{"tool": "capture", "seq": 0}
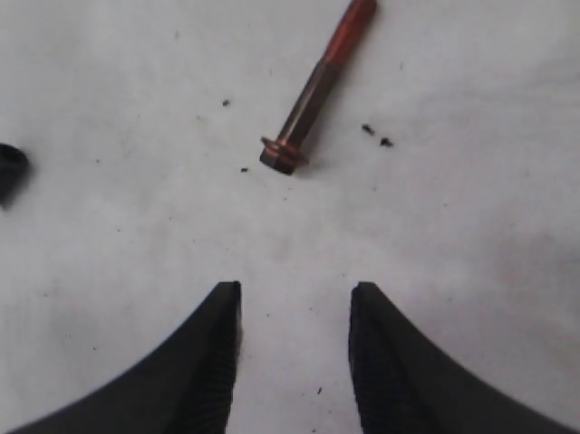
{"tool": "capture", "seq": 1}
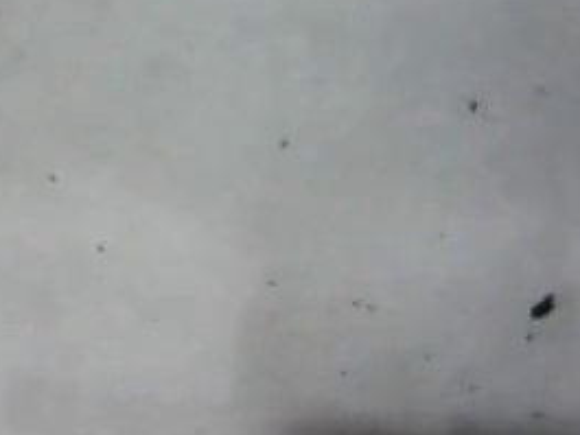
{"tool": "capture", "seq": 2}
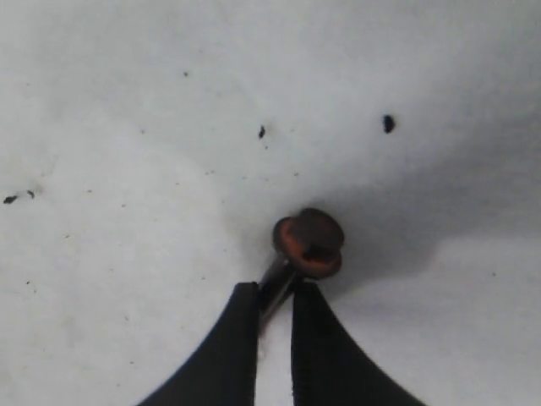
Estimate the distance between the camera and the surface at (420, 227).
It's roughly 11.3 centimeters from the lens.
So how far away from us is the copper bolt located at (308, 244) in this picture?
The copper bolt located at (308, 244) sits about 10.8 centimeters away.
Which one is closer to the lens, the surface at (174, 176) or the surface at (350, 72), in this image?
The surface at (350, 72) sits closer.
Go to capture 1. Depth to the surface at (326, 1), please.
Approximately 12.2 centimeters.
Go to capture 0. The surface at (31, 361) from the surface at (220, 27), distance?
About 19.1 centimeters.
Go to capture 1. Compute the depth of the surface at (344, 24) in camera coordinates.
Its depth is about 12.2 centimeters.
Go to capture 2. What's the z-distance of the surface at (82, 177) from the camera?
About 13.7 centimeters.
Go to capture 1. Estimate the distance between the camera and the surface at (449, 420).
That's 13.4 centimeters.
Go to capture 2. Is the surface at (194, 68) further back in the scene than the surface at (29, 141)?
no
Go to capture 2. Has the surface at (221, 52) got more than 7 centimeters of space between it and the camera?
yes
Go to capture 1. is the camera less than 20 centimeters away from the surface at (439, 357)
yes
